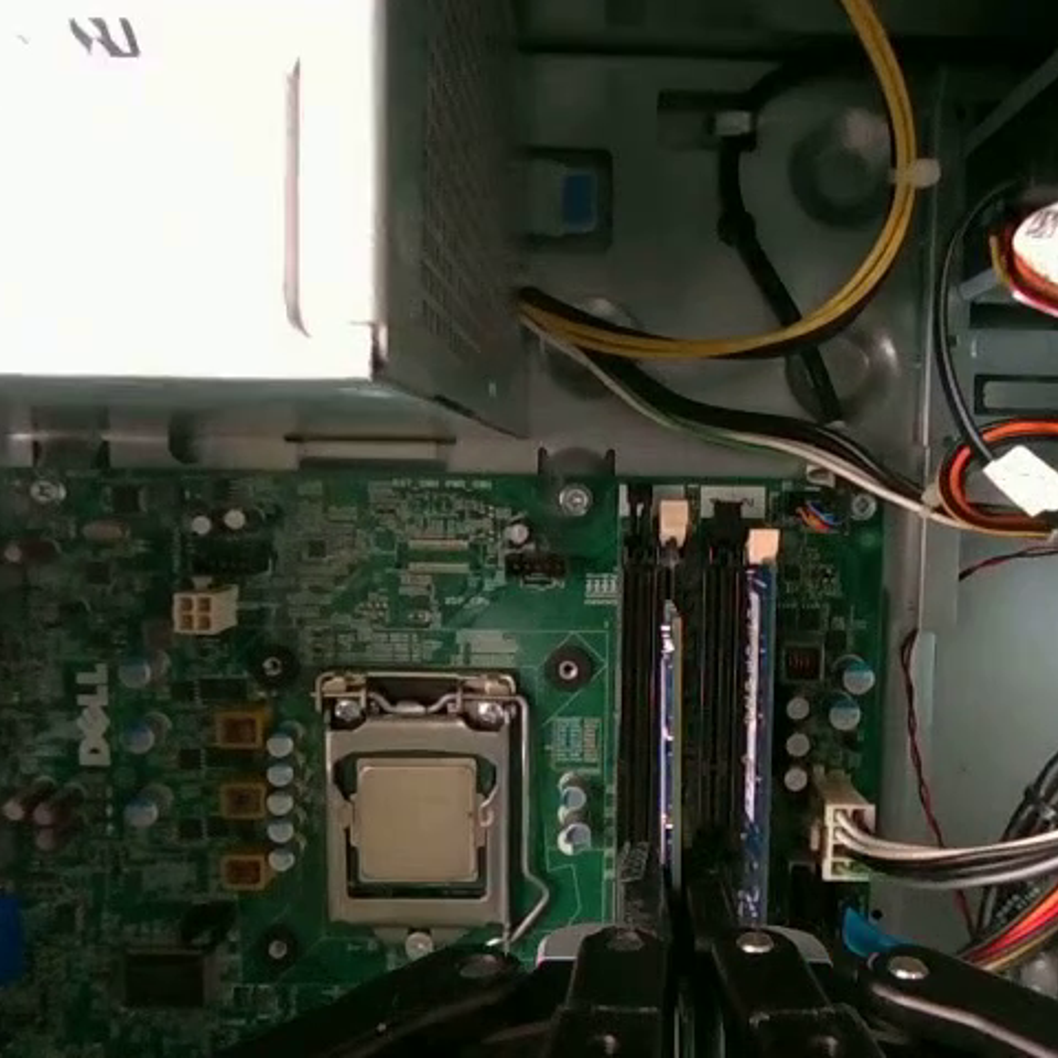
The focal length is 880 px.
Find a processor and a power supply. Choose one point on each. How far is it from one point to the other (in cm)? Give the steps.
Processor: at (419, 823), depth ≈ 21.9 cm
Power supply: at (162, 199), depth ≈ 7.6 cm
Offset in the image plane ≈ 10.2 cm
Depth offset = 21.9 − 7.6 = 14.3 cm
Total distance = √(offset in the image plane² + depth offset²) = √(10.2² + 14.3²) = 17.6 cm
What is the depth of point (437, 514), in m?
0.221
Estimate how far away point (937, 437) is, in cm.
22.6
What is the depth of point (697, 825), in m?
0.220
